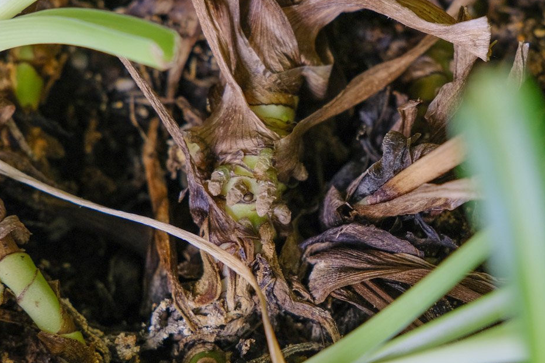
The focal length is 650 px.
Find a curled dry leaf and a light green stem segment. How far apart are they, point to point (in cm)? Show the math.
Curled dry leaf: pixel (198, 241), depth ≈ 16.9 cm
Light green stem segment: pixel (256, 175), depth ≈ 17.7 cm
Offset across the image ≈ 2.3 cm
Depth offset = 17.7 - 16.9 = 0.8 cm
Total distance = √(offset across the image² + depth offset²) = √(2.3² + 0.8²) = 2.4 cm
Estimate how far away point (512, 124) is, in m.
0.096
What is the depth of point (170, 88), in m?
0.217
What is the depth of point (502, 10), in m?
0.234
